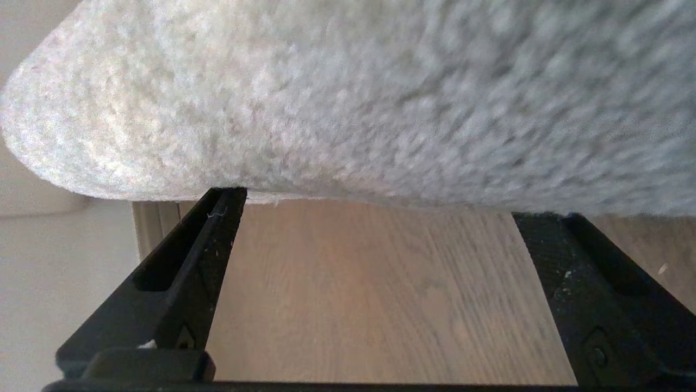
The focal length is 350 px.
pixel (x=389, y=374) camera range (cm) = 28.3
